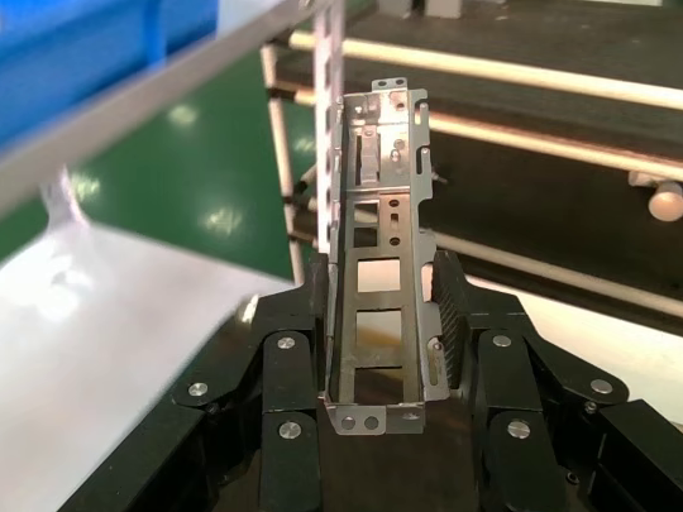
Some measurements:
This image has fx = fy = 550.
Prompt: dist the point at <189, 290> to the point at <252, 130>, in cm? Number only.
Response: 155.0

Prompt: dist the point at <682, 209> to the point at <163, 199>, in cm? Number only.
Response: 149.9

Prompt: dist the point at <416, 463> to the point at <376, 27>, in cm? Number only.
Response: 107.7

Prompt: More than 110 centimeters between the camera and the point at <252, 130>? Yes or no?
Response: Yes.

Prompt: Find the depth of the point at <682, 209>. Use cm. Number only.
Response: 124.8

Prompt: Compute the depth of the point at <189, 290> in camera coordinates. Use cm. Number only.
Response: 73.9

